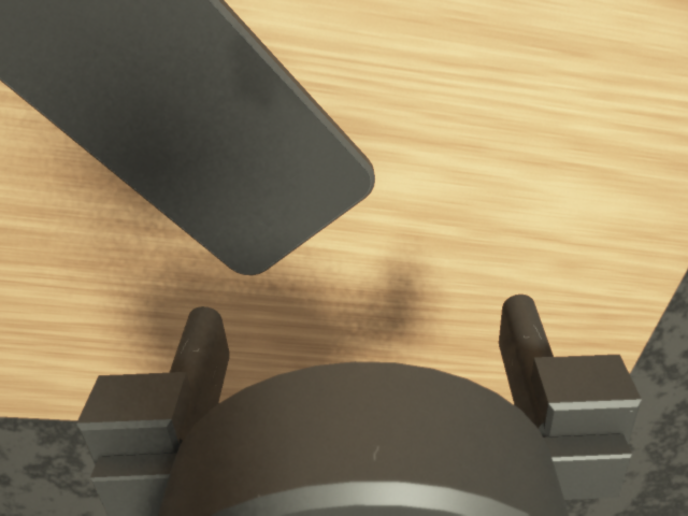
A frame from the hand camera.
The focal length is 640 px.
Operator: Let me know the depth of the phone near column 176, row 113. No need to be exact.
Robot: 23cm
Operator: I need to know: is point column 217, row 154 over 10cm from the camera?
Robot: Yes
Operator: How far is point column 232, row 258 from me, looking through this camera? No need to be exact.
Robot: 26cm
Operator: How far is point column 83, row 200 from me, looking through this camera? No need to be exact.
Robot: 26cm
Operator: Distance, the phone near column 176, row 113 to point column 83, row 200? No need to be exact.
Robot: 6cm
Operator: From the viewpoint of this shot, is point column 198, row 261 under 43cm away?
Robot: Yes
